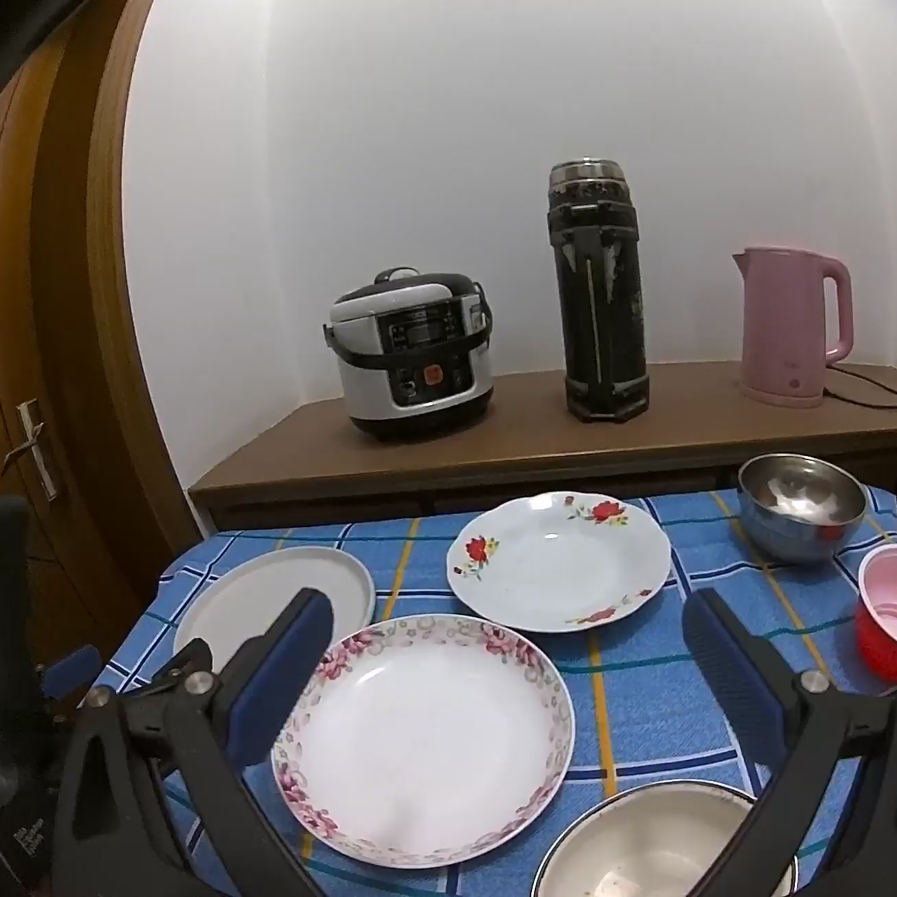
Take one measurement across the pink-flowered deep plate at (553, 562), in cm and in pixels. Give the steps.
Physical size ~ 17.4 cm
Opposite edges: (446, 562), (670, 562)
Apparent size = 670 - 446 = 224 px
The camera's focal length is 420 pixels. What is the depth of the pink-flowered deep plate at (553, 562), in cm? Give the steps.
Distance = focal length * physical size / apparent size = 420 * 17.4 / 224 = 32.6 cm
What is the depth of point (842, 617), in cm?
23.2
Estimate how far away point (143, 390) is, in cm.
39.9
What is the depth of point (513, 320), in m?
0.769
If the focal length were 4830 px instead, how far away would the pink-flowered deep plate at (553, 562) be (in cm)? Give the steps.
Distance = focal length * physical size / apparent size = 4830 * 17.4 / 224 = 375.2 cm
